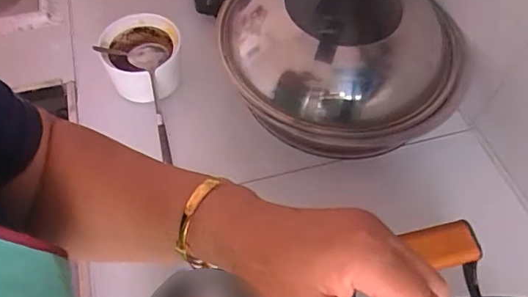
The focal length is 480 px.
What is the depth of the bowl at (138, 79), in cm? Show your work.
Edges: (141, 12), (141, 103)
Physical span ≈ 14.7 cm
Span in the image = 103 − 12 = 91 px
Distance from the camera = focal length × physical span ÷ span in the image = 480 × 14.7 ÷ 91 = 77.5 cm
